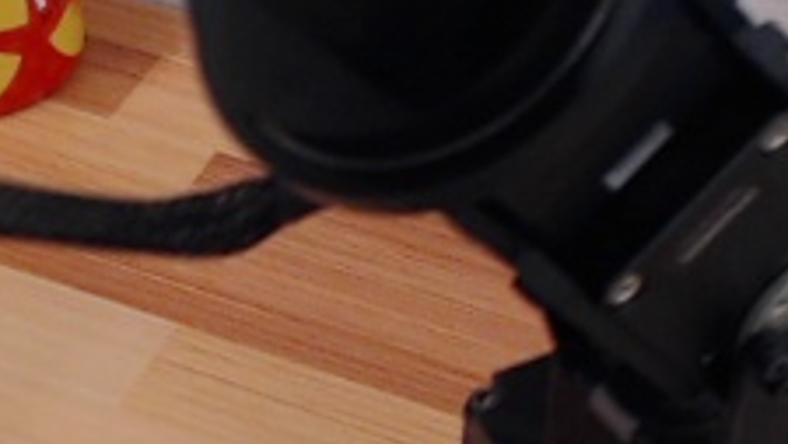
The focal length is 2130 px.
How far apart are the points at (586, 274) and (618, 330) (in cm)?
0.7
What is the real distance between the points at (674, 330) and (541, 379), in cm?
9.6
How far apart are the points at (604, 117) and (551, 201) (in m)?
0.03
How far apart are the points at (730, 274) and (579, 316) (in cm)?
2.1
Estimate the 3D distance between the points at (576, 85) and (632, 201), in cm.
4.6
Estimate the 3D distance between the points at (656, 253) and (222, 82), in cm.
5.1
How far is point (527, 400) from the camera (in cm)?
32.4
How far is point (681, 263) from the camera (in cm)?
22.4
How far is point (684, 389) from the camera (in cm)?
24.3
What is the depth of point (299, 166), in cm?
19.5
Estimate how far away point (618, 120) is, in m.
0.21
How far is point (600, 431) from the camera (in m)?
0.28
